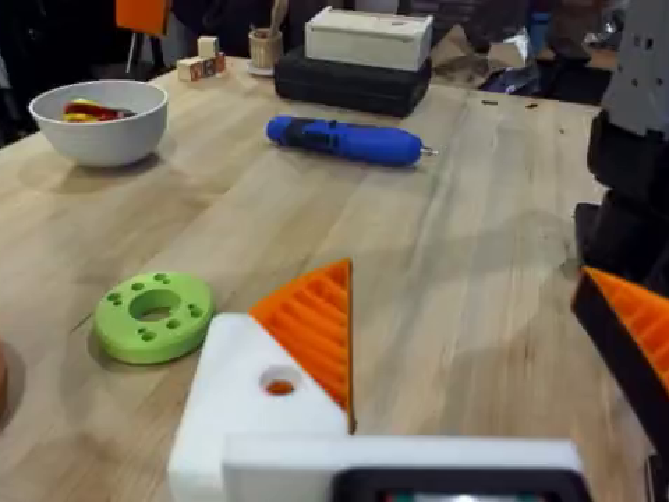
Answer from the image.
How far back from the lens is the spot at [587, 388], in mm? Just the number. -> 362
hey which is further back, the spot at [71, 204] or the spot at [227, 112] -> spot at [227, 112]
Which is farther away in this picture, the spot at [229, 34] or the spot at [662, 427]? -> spot at [229, 34]
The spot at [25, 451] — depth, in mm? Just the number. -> 310
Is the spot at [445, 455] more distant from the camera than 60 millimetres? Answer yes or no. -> Yes.
